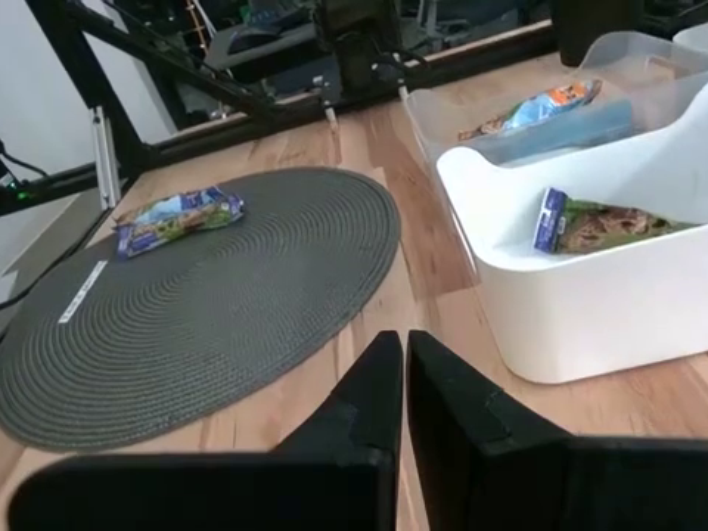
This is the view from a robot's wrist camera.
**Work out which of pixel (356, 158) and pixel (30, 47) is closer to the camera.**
Pixel (356, 158).

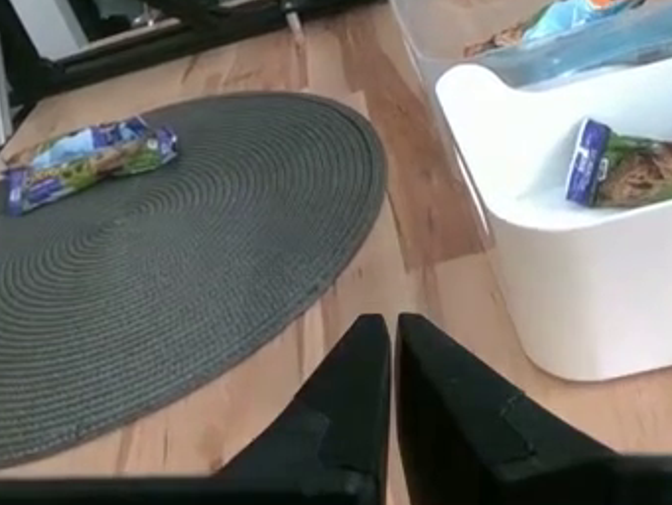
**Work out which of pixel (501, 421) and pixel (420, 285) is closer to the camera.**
Pixel (501, 421).

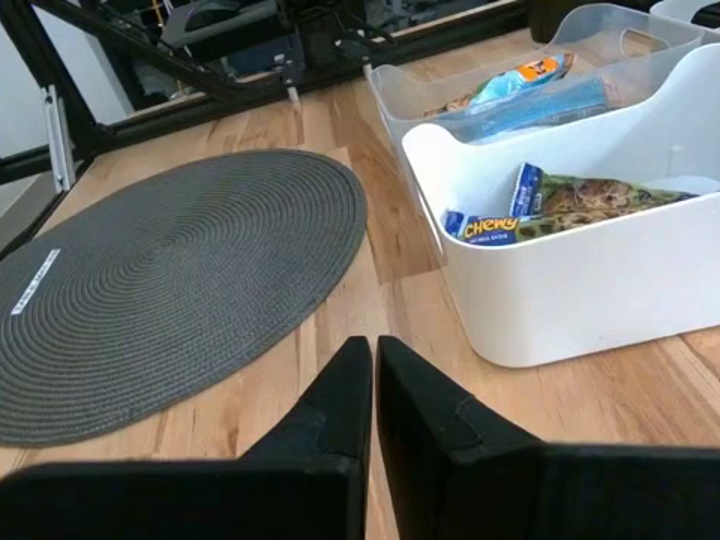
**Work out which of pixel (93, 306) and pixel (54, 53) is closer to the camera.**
Pixel (93, 306).

